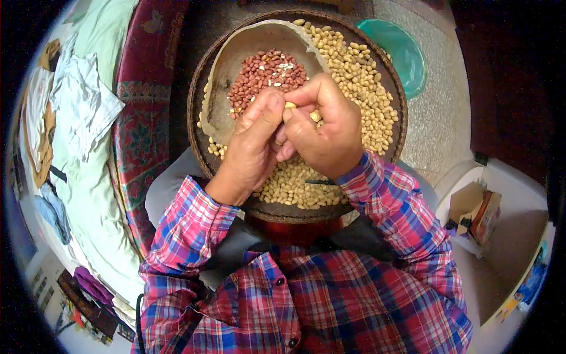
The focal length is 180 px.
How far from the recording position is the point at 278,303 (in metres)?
0.187

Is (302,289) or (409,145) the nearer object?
(302,289)

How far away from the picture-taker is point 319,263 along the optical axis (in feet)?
0.910

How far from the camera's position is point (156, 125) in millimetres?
312

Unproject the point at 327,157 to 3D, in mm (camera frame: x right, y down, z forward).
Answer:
(40, -22, 166)

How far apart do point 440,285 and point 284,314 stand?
20.9 cm

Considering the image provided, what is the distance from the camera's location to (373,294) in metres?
0.182

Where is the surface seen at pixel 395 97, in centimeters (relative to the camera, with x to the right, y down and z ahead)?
(25.1, -18.8, 32.2)

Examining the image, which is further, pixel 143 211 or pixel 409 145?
pixel 409 145

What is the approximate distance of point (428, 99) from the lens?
0.587 metres

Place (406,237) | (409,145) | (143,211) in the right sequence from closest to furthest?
(406,237), (143,211), (409,145)

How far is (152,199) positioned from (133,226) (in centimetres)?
10.1

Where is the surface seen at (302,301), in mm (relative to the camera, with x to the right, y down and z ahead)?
(24, 160, 199)

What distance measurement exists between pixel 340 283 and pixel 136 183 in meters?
0.399

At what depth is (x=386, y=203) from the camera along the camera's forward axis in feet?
0.639

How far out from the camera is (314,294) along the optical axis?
0.662 ft

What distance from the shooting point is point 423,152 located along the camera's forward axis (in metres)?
0.689

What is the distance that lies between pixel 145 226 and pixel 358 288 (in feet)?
1.343

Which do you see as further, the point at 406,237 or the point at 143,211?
the point at 143,211

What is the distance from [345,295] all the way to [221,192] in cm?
20.2

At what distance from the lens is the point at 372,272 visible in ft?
0.690

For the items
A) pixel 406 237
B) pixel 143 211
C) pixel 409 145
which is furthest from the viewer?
pixel 409 145

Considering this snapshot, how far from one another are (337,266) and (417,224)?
0.141m
